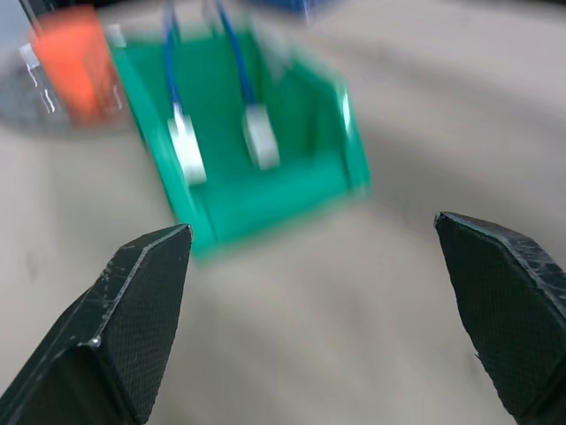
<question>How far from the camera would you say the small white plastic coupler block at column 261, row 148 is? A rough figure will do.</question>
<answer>Depth: 10 inches.</answer>
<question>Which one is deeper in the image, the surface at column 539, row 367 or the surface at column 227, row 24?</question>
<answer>the surface at column 227, row 24</answer>
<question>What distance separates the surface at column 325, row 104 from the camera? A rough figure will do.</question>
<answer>I'd say 9 inches.</answer>
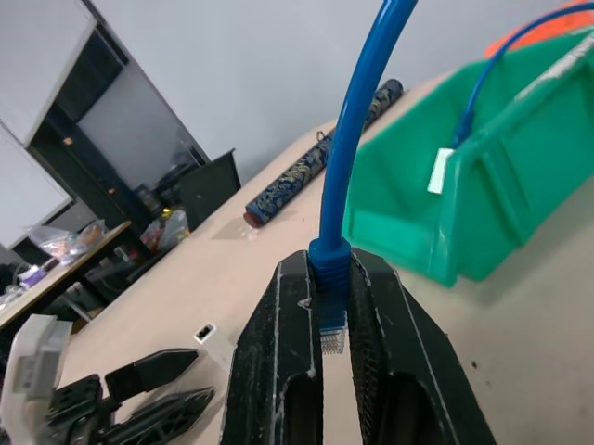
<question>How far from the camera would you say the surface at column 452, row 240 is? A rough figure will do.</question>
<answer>Depth: 7 inches.</answer>
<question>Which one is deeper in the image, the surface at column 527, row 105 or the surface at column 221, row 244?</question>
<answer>the surface at column 221, row 244</answer>
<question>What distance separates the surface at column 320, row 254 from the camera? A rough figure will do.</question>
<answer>I'd say 3 inches.</answer>
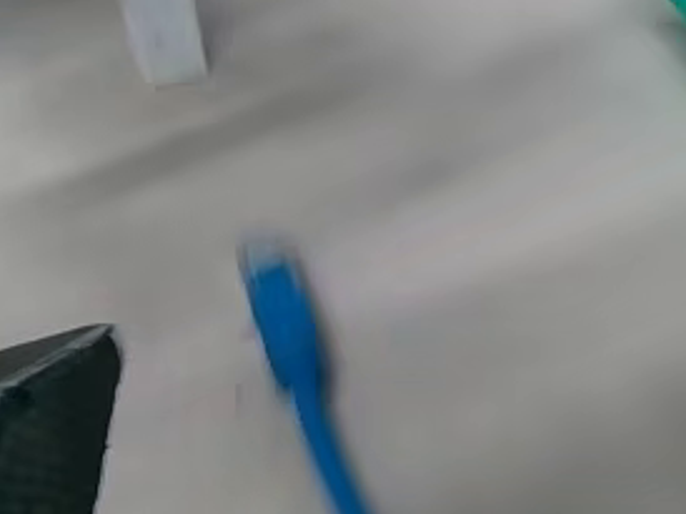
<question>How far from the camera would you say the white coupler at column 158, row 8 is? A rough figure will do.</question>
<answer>Depth: 10 inches.</answer>
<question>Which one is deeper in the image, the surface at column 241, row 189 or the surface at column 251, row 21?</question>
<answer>the surface at column 251, row 21</answer>
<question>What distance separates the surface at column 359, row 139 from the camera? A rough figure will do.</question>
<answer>I'd say 9 inches.</answer>
